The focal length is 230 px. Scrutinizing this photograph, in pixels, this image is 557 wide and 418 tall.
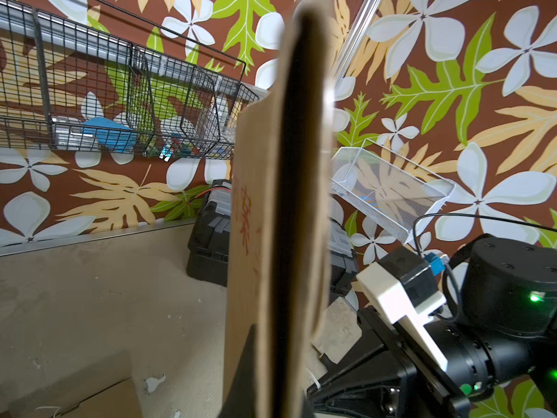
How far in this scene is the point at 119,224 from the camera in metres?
0.59

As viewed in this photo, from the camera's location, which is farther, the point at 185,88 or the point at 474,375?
the point at 185,88

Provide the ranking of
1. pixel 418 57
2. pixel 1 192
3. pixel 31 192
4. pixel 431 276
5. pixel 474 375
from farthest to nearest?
1. pixel 418 57
2. pixel 31 192
3. pixel 1 192
4. pixel 474 375
5. pixel 431 276

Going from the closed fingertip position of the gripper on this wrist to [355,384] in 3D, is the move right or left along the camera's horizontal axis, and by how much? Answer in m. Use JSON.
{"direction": "right", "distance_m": 0.067}

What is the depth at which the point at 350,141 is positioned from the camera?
75.9 cm

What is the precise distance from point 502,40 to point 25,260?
3.429 ft

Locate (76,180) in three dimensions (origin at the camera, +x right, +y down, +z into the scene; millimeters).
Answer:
(-420, -55, 464)

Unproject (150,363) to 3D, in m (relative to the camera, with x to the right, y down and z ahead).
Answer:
(-0.224, 0.252, 0.402)

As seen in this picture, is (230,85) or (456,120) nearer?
(230,85)

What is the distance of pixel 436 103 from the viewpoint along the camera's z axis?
1.940 feet

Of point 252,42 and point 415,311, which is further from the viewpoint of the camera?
point 252,42

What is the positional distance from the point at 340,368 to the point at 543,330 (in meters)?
0.16

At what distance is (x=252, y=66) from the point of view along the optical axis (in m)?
0.56

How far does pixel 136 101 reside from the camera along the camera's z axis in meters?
0.44

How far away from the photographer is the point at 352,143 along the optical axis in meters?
0.76

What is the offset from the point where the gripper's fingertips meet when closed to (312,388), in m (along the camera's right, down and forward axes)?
(0.034, 0.099, 0.114)

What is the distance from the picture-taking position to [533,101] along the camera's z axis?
0.48 metres

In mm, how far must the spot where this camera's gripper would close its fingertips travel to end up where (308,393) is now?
152

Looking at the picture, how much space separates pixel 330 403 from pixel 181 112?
0.54m

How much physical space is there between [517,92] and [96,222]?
96.6cm

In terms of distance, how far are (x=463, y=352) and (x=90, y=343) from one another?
1.695 feet

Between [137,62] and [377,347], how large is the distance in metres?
0.50

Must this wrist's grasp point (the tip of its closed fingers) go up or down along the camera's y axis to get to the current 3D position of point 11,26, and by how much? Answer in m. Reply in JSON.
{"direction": "up", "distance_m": 0.267}

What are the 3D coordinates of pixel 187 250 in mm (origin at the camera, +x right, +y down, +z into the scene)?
(-244, 104, 619)

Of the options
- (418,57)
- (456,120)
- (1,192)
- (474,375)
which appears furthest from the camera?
(418,57)

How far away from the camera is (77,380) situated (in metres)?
0.34

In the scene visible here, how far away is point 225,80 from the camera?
1.638 ft
